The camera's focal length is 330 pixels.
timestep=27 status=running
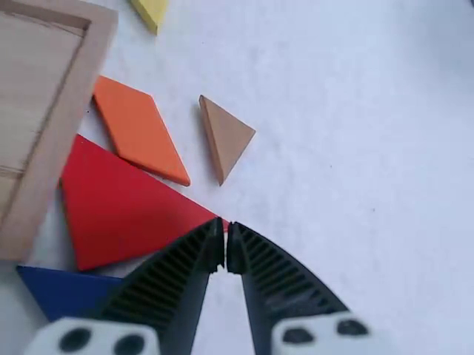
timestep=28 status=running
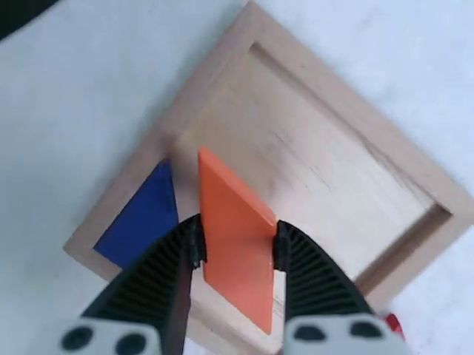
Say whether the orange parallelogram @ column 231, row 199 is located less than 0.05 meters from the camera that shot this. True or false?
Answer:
False.
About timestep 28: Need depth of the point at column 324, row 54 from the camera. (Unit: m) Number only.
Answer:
0.122
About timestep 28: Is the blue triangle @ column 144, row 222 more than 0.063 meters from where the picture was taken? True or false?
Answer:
True.
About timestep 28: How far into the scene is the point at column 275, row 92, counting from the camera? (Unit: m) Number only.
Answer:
0.126
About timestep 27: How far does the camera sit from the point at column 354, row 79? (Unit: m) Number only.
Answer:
0.197
